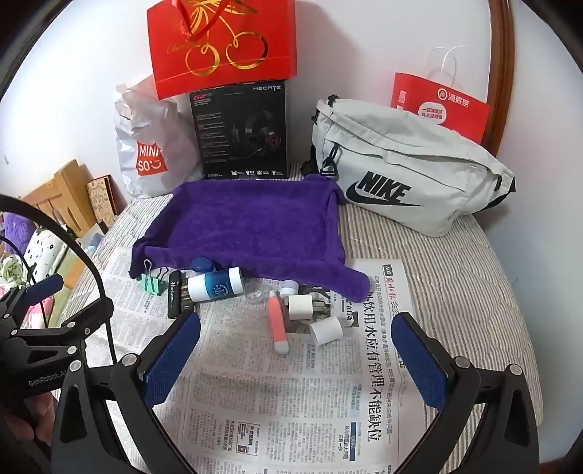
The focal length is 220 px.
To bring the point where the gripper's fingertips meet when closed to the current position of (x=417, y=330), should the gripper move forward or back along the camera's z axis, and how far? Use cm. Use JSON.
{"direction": "back", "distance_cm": 4.6}

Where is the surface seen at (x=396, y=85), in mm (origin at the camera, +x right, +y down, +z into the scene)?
(231, -372, 375)

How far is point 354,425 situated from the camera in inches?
7.06

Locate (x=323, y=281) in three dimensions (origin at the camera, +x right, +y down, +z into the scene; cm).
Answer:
(3.6, 4.5, 29.9)

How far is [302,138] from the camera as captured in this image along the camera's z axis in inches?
20.73

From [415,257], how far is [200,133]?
1.682 ft

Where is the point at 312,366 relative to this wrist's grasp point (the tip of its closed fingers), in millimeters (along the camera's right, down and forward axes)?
(17, 98, 99)

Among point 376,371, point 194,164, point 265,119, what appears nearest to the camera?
point 376,371

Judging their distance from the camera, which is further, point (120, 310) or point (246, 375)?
point (120, 310)

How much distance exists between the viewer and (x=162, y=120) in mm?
350

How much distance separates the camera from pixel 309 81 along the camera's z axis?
419 millimetres

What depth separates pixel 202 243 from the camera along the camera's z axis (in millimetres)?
364

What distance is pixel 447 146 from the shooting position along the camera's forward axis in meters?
0.302

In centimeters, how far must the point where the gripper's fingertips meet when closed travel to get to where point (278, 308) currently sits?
15.5

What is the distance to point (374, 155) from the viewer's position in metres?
0.357

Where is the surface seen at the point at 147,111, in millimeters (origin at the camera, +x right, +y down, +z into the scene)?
(-299, -274, 311)

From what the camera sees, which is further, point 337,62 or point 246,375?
point 337,62

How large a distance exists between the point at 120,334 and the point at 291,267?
28.3cm

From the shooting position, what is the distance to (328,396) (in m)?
0.203

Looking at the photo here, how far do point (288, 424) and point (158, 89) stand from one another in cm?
64.0

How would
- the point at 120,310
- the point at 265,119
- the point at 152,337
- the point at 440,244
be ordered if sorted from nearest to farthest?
1. the point at 152,337
2. the point at 120,310
3. the point at 440,244
4. the point at 265,119

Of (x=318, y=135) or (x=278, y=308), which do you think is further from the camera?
(x=318, y=135)

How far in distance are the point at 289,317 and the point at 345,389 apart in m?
0.117

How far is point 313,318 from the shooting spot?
277mm

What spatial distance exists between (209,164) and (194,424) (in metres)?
0.521

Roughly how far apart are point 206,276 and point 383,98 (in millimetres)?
544

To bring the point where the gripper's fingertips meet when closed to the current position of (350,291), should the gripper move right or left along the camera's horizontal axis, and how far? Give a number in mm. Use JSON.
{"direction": "right", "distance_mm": 70}
